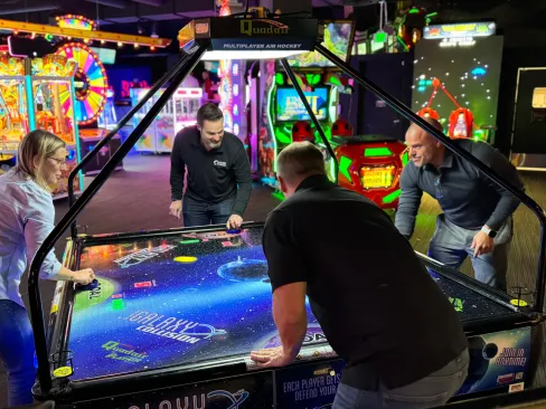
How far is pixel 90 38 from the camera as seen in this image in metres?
10.5

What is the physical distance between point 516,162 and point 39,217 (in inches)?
413

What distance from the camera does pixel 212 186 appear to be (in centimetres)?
353

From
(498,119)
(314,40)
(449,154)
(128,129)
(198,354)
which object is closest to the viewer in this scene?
(198,354)

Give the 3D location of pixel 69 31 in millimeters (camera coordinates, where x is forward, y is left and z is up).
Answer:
(9913, 3983, 3390)

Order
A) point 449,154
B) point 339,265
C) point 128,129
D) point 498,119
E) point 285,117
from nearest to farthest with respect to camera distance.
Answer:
point 339,265 → point 449,154 → point 285,117 → point 498,119 → point 128,129

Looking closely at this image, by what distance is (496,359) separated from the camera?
1.94m

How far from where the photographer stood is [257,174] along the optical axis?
29.4 feet

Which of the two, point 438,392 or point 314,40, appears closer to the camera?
point 438,392

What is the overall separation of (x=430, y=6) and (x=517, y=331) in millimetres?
10022

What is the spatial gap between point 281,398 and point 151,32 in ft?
43.9

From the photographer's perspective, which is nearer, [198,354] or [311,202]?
[311,202]

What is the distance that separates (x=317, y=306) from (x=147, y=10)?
11.1 m

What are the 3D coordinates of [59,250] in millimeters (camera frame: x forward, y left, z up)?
(5029, 2122, -462)

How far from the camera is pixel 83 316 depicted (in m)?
2.00

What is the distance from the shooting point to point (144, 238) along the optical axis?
10.5 feet

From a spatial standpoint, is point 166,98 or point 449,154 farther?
point 449,154

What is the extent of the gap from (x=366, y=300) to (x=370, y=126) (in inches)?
414

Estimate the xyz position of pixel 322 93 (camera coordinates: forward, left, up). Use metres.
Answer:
(8.12, -0.78, 1.75)

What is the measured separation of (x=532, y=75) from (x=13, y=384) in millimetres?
10702

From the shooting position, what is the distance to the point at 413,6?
10770 mm

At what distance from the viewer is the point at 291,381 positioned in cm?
170

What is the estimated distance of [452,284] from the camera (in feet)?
8.05
